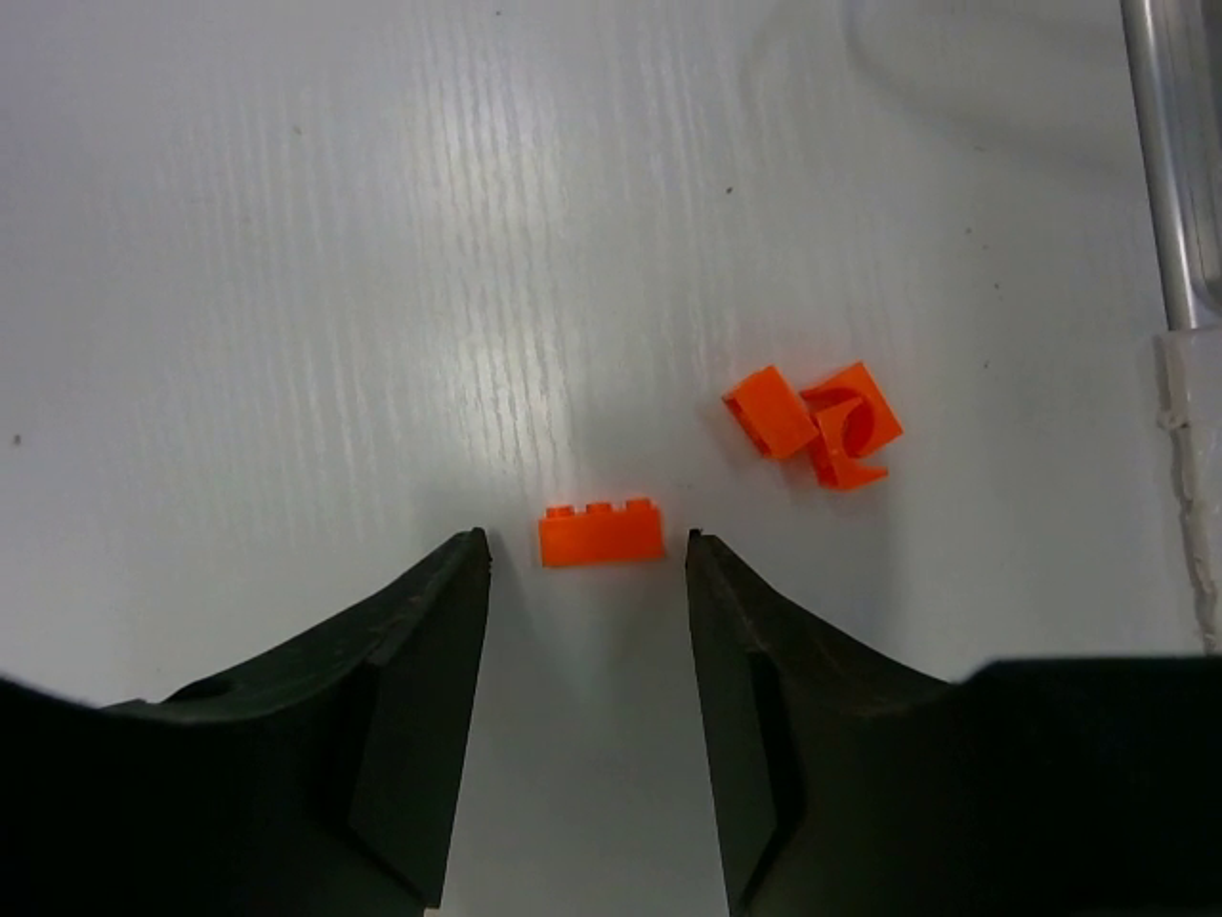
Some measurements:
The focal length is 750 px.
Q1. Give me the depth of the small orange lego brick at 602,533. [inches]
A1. I'd estimate 5.9 inches.

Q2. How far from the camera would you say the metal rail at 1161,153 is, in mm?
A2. Close to 150 millimeters.

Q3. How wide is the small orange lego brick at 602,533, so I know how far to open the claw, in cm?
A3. My estimate is 1.2 centimeters.

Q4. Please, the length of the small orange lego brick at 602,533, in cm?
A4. I'd guess 2.5 centimeters.

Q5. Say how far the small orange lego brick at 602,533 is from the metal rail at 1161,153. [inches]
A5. I'd say 5.4 inches.

